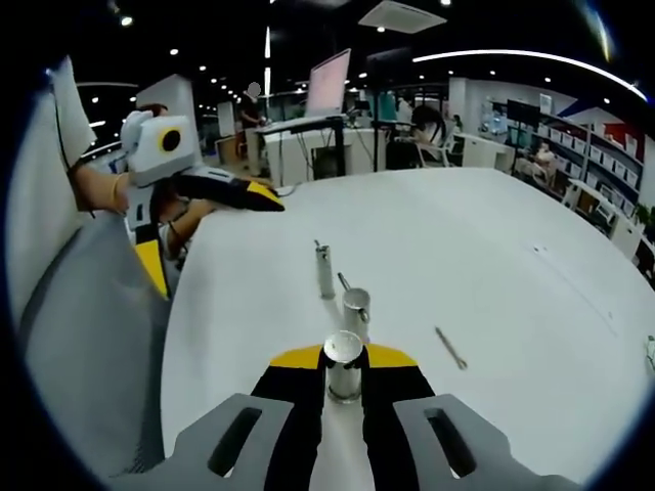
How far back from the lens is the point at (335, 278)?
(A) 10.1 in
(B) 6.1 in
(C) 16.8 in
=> A
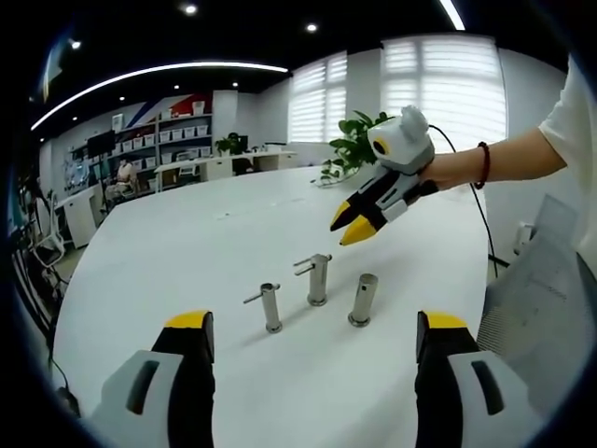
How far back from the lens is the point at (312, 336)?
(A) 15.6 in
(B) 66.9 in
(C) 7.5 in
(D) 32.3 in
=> C
